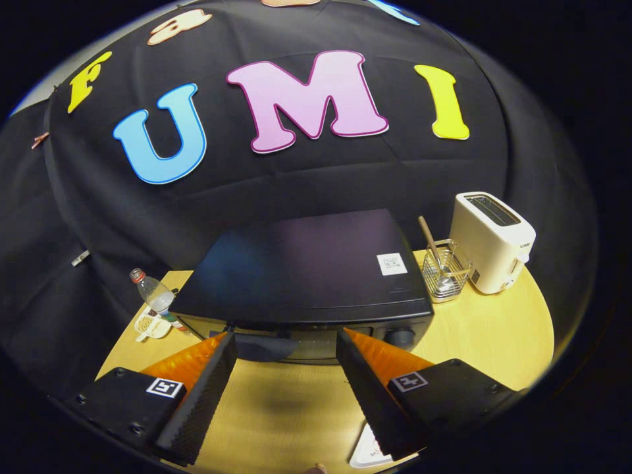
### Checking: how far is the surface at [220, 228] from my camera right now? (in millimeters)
approx. 621 mm

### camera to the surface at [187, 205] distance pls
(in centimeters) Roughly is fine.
approx. 57 cm

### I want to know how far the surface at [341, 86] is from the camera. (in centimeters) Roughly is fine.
approx. 39 cm

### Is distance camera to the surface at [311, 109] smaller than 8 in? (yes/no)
no

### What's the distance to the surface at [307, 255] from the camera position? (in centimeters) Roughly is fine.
approx. 28 cm

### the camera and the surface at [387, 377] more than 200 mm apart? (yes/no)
no

